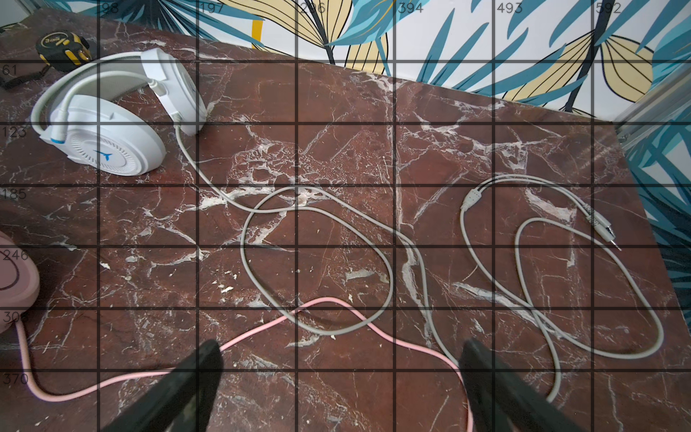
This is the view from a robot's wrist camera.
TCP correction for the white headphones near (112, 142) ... left: 24.1 cm, then up: 3.2 cm
